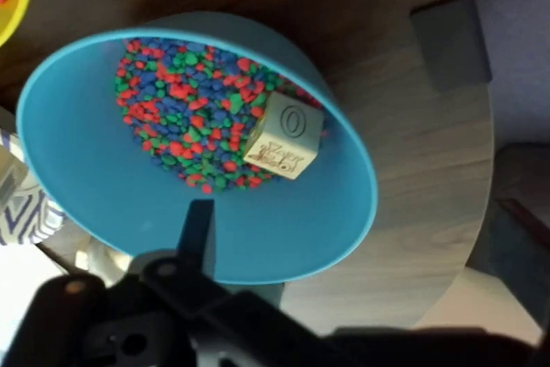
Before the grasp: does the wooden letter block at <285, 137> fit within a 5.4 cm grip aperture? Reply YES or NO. YES
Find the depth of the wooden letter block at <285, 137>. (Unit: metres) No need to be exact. 0.25 m
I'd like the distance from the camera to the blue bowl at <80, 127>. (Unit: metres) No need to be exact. 0.27 m
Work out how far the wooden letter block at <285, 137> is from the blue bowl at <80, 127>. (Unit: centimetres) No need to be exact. 11 cm
